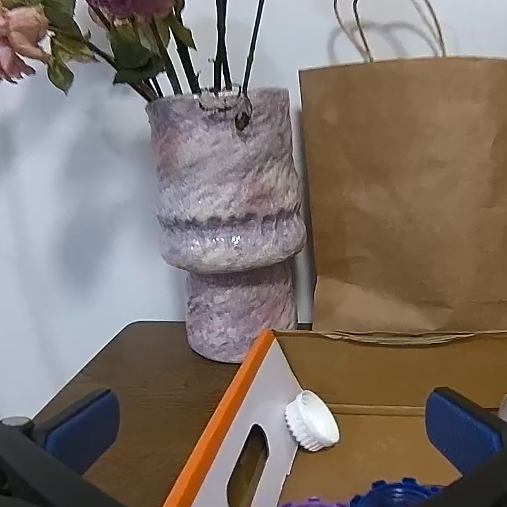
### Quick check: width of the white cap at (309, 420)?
1.2 inches

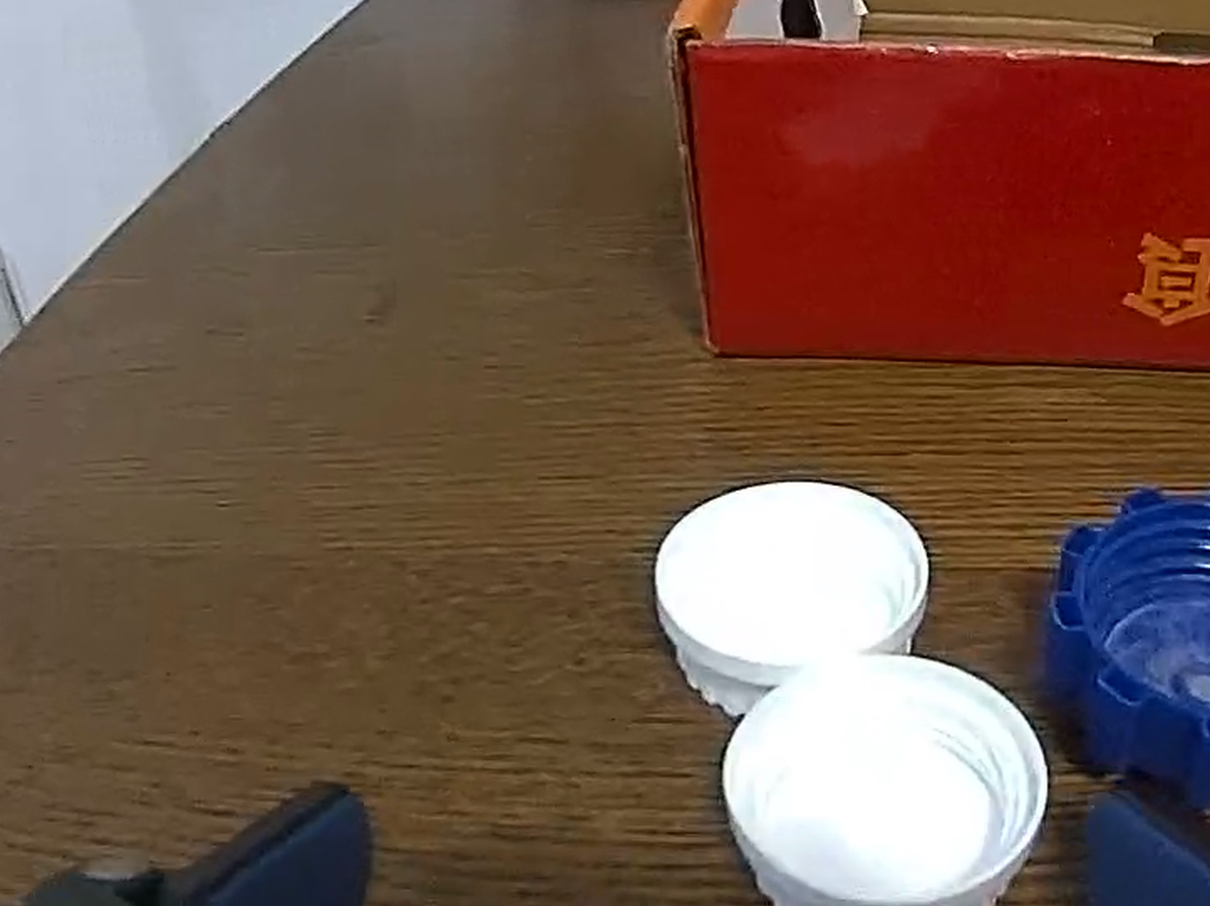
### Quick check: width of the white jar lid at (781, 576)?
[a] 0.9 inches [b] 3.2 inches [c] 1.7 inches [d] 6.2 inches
c

